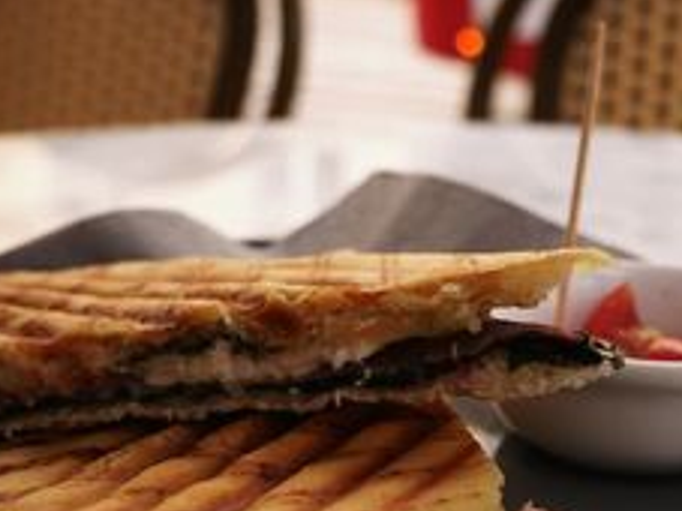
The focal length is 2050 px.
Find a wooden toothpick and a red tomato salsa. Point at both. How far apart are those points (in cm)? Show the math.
Wooden toothpick: at (584, 154), depth ~ 44.4 cm
Red tomato salsa: at (653, 341), depth ~ 45.6 cm
Gap in the image plane ~ 4.3 cm
Depth gap = 45.6 - 44.4 = 1.2 cm
Distance = sqrt(gap in the image plane**2 + depth gap**2) = sqrt(4.3**2 + 1.2**2) = 4.5 cm
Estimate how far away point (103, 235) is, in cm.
50.7
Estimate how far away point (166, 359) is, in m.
0.410
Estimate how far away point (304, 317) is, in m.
0.406
